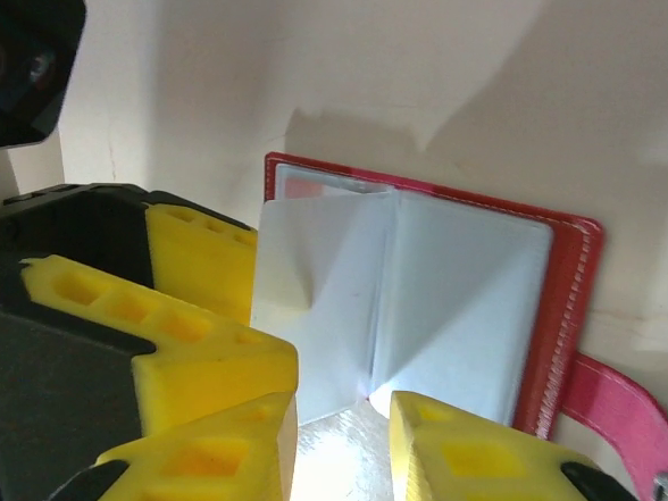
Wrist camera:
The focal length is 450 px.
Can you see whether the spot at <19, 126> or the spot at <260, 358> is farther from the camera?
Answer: the spot at <19, 126>
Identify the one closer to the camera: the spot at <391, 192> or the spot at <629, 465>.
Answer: the spot at <629, 465>
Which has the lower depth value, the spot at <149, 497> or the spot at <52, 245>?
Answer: the spot at <149, 497>
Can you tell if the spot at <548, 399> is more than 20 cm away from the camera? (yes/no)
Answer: no
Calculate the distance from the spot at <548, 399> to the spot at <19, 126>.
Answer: about 17.1 cm
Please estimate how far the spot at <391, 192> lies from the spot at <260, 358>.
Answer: about 9.1 cm
